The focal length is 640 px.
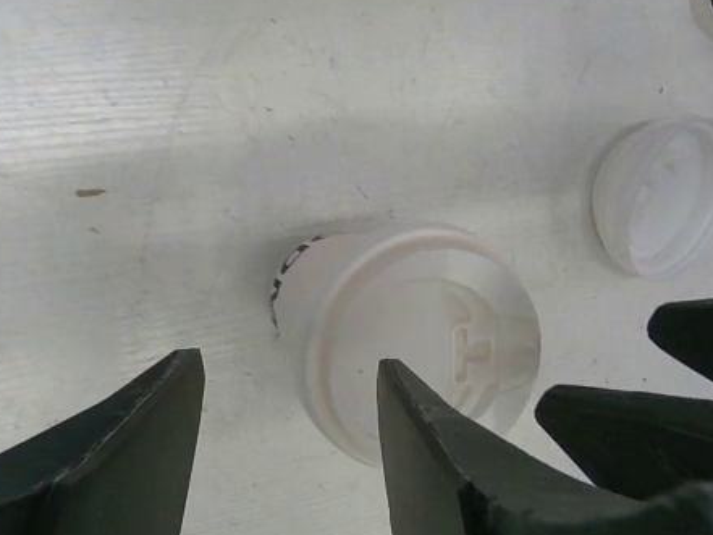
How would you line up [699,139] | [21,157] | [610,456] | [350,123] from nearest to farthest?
[610,456], [21,157], [350,123], [699,139]

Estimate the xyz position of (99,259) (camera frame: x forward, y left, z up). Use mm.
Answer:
(283, 117, 4)

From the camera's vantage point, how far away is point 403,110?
32.5 centimetres

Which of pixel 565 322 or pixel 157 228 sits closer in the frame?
pixel 157 228

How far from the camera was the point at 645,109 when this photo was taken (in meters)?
0.378

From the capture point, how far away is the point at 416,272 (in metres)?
0.209

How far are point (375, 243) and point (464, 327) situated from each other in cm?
4.2

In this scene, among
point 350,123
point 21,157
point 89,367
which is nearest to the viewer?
point 21,157

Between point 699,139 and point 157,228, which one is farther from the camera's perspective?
point 699,139

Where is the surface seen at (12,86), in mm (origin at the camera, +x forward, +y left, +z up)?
(259, 145, 76)

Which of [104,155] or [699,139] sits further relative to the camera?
[699,139]

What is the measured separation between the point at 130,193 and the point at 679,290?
33.4 centimetres

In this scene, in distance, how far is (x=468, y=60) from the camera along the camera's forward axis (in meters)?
0.333

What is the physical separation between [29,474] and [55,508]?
0.52 inches

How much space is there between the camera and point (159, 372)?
123mm

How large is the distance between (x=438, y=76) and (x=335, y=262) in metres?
0.148

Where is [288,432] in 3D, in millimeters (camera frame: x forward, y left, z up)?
(330, 36, -87)

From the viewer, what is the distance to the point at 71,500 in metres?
0.068

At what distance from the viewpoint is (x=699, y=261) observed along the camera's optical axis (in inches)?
16.23

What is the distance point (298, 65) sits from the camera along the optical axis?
302 millimetres

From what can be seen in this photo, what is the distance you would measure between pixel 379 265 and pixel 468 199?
6.01 inches

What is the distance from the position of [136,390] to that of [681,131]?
1.107 feet

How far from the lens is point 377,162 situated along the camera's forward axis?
0.324m
